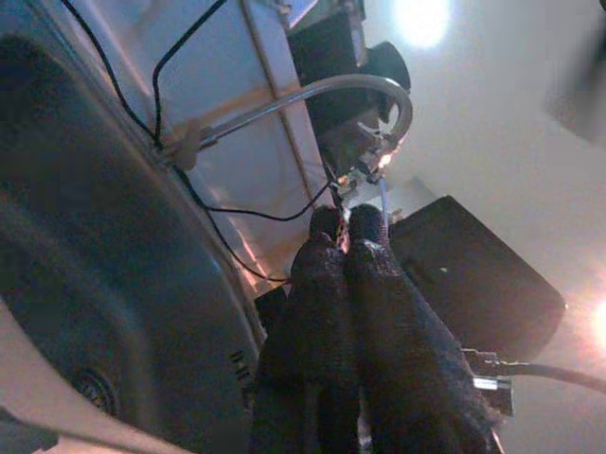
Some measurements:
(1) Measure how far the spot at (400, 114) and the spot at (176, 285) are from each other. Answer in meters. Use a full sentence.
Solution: The straight-line distance between the spot at (400, 114) and the spot at (176, 285) is 0.391 meters.
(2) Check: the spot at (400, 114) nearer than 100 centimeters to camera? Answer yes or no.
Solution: yes
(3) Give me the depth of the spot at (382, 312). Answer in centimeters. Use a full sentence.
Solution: Seen from the camera, the spot at (382, 312) lies at a depth of 6.4 centimeters.
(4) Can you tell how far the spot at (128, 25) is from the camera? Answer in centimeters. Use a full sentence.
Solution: The range from the camera to the spot at (128, 25) is 42.4 centimeters.
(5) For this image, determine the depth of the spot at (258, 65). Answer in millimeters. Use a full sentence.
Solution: The spot at (258, 65) is at a depth of 512 millimeters.
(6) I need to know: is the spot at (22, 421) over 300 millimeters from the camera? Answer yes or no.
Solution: no
